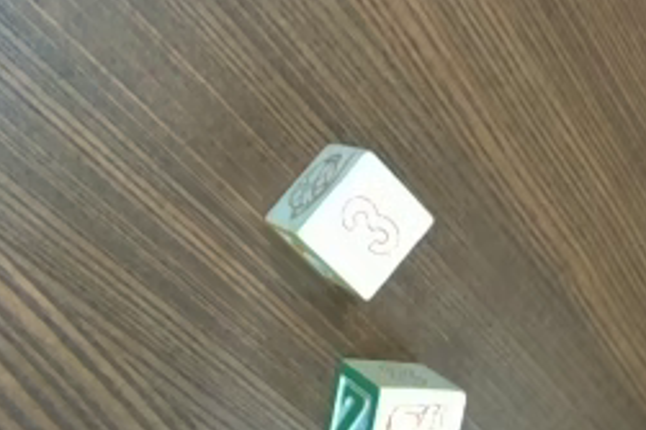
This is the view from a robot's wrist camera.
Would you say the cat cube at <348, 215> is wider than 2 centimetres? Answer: yes
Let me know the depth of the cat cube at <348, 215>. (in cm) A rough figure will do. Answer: It's roughly 22 centimetres from the lens.
